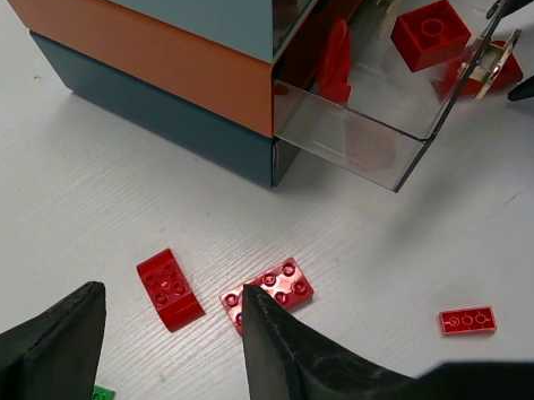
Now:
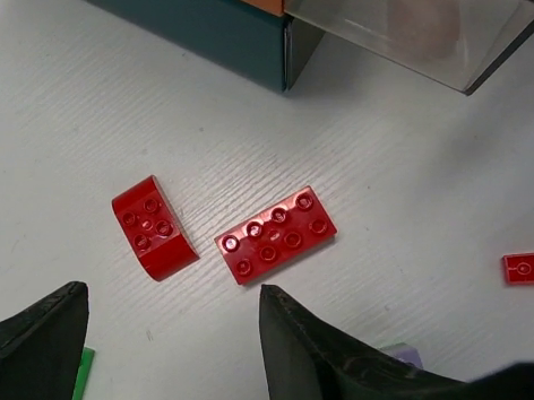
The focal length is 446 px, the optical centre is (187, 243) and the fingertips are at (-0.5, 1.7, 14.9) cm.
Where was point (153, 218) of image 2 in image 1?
[170, 280]
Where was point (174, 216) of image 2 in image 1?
[186, 280]
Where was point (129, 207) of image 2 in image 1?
[151, 270]
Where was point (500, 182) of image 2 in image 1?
[433, 257]
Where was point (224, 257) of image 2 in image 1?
[226, 311]
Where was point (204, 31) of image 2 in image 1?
[213, 143]
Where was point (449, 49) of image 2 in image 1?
[388, 163]
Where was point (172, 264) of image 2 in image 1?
[184, 318]
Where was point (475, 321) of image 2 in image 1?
[422, 364]
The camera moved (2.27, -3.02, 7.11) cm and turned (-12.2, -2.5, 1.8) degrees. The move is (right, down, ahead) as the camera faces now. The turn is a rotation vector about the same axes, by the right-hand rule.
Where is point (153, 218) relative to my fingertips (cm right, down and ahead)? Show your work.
Same point in image 1: (170, 280)
Lens distortion: small
Corrected for the turn = (170, 280) rotated by (12.2, 2.5, -1.8) degrees = (189, 185)
Shift in x = 189 - 153 = 36 px
Pixels from centre = 189 - 187 = 2 px
Depth = (focal length * move right - pixels from centre * move ahead) / shift = (446 * 2.27 - 2 * 7.11) / 36 = (1012.42 - 14.22) / 36 = 998.2 / 36 = 27.7 cm
Right of the camera = (x - centre x) * depth / focal length = (153 - 187) * 27.7 / 446 = -2.1 cm
Down from the camera = (y - centre y) * depth / focal length = (218 - 243) * 27.7 / 446 = -1.6 cm
From the fingertips = (right, down, depth) - fingertips = (-2.1, -1.6, 27.7) - (-0.5, 1.7, 14.9) = (-1.6, -3.3, 12.8) cm
Between the fingers? no
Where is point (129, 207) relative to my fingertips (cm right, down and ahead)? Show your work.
Same point in image 1: (151, 270)
Lens distortion: small
Corrected for the turn = (151, 270) rotated by (12.2, 2.5, -1.8) degrees = (170, 175)
Shift in x = 170 - 129 = 41 px
Pixels from centre = 170 - 187 = -17 px
Depth = (focal length * move right - pixels from centre * move ahead) / shift = (446 * 2.27 - (-17) * 7.11) / 41 = (1012.42 - (-120.87)) / 41 = 1133.29 / 41 = 27.6 cm
Right of the camera = (x - centre x) * depth / focal length = (129 - 187) * 27.6 / 446 = -3.6 cm
Down from the camera = (y - centre y) * depth / focal length = (207 - 243) * 27.6 / 446 = -2.2 cm
From the fingertips = (right, down, depth) - fingertips = (-3.6, -2.2, 27.6) - (-0.5, 1.7, 14.9) = (-3.1, -3.9, 12.7) cm
Between the fingers? no
